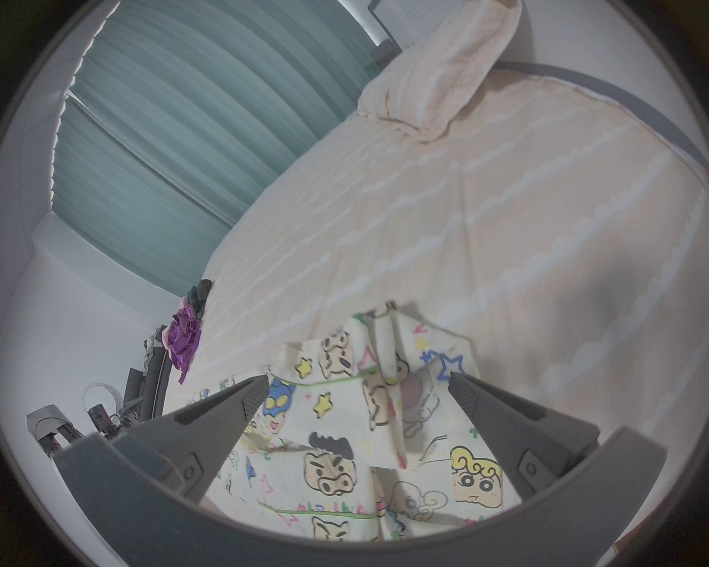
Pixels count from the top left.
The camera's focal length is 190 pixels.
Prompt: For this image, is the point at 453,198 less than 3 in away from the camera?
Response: No.

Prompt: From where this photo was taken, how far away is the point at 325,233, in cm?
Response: About 30.9 cm from the camera.

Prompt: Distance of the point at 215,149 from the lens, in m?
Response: Approximately 1.013 m.

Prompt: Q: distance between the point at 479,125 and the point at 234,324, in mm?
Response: Approximately 609 mm.

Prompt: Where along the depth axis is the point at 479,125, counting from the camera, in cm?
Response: Somewhere near 21.3 cm.

